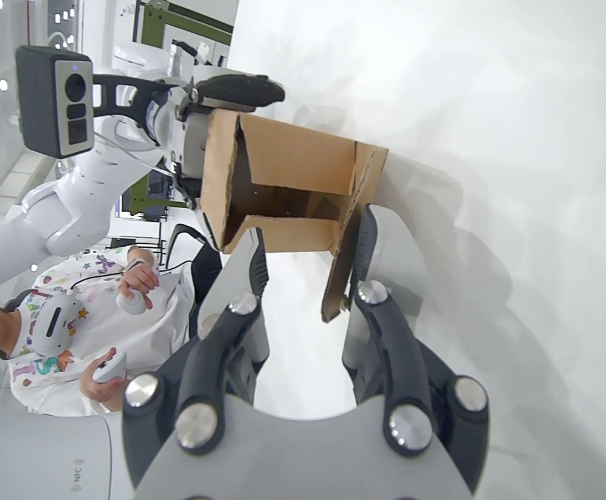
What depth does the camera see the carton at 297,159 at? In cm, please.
15.1 cm

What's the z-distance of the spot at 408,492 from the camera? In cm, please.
5.0 cm

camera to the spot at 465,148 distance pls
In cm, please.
11.3 cm

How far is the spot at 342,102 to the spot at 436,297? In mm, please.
148 mm

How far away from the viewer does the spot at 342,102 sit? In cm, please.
19.4 cm

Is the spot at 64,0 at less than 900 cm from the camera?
yes

